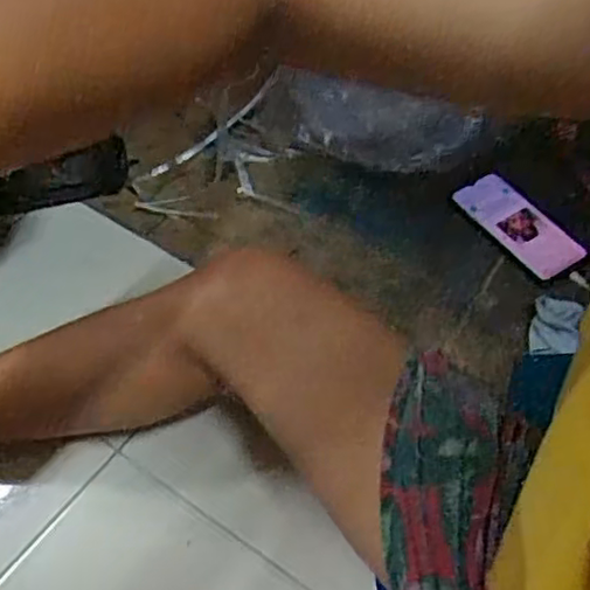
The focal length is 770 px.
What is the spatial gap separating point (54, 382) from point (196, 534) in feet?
0.583

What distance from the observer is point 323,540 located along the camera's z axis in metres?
0.668

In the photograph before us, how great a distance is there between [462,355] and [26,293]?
460mm

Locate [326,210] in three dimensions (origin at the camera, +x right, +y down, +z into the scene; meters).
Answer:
(0.037, -0.100, 0.908)

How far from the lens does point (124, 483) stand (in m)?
0.687

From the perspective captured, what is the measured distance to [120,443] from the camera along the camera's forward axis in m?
0.709

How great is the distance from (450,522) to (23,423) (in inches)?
13.89

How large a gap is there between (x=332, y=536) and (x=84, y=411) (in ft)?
0.773

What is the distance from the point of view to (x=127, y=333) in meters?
0.635

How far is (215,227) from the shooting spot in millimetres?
886

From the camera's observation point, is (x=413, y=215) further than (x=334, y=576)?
Yes

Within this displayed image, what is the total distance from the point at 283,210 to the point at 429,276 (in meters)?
0.186

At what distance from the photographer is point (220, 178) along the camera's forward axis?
933mm

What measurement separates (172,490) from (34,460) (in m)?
0.138

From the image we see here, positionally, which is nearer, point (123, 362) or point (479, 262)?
point (123, 362)

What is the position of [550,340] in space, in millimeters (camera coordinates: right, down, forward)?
(259, 46, 786)

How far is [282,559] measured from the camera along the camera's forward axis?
0.659 m

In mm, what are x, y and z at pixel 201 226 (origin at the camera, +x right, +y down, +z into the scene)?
(-108, -80, 883)

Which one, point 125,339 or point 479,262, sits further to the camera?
point 479,262

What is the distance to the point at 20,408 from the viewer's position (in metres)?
0.634

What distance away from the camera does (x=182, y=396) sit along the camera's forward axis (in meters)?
0.660

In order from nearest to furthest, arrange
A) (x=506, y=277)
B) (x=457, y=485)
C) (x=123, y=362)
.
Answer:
(x=457, y=485) → (x=123, y=362) → (x=506, y=277)

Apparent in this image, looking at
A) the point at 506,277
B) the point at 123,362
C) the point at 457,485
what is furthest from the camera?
the point at 506,277
